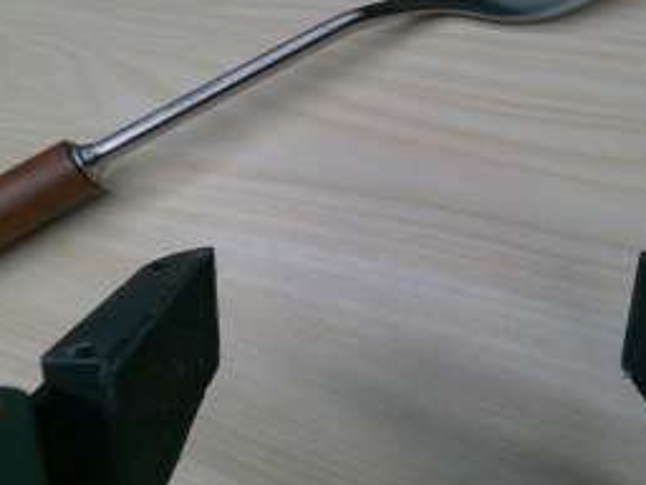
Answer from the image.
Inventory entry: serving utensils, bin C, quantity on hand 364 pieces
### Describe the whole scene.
A shiny metal utensil with a brown handle lies diagonally across a pale wood-grain surface, its far end cut off by the top of the frame. Two dark gripper fingers reach in from the lower left and the right edge, with nothing held between them.

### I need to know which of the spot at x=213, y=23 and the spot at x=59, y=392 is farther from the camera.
the spot at x=213, y=23

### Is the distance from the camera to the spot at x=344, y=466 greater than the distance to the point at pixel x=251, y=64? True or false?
false

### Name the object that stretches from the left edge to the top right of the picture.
It is a metal utensil that looks like a spoon or ladle, with a brown handle.

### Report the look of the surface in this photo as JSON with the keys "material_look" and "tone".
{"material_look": "wood grain", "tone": "pale beige"}

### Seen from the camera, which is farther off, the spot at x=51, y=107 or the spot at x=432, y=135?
the spot at x=51, y=107

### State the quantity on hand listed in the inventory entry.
364 pieces

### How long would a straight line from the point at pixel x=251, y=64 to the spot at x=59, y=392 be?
13.9 centimeters

